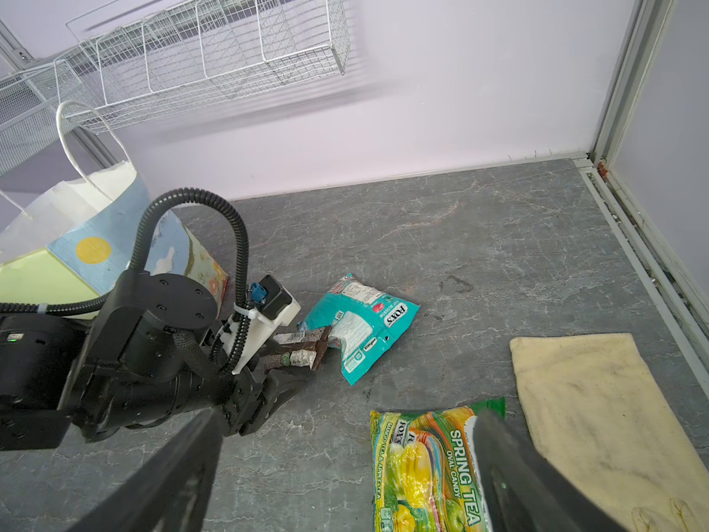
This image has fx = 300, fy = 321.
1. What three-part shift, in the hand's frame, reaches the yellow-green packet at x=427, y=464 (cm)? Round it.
right: 8 centimeters, down: 22 centimeters and forward: 12 centimeters
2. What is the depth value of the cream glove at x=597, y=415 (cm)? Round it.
approx. 31 centimeters
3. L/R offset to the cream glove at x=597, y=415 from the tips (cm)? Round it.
right: 26 centimeters
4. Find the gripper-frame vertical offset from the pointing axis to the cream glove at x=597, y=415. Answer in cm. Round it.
down: 19 centimeters
